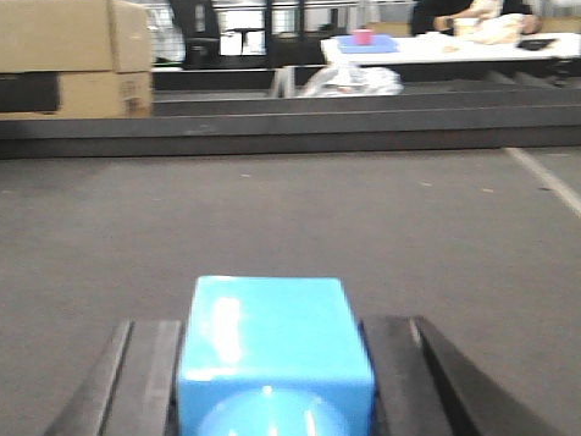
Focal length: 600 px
Where along the depth axis is the belt at pixel (366, 219), counting from the camera? Use a full sentence. Measured from the camera, the belt at pixel (366, 219) is 85.6 centimetres away.
Give me the range from the camera to pixel (476, 72). Use a full sentence. Judging by eye, pixel (476, 72) is 192.7 centimetres from the camera.
distance camera the dark rail at pixel (306, 128)
Use a full sentence. The dark rail at pixel (306, 128) has a depth from the camera of 108.3 centimetres.
From the camera's point of view, which is nearer: pixel (482, 125) or pixel (405, 337)? Use a full sentence. Of the two, pixel (482, 125) and pixel (405, 337), the one nearest the camera is pixel (405, 337).
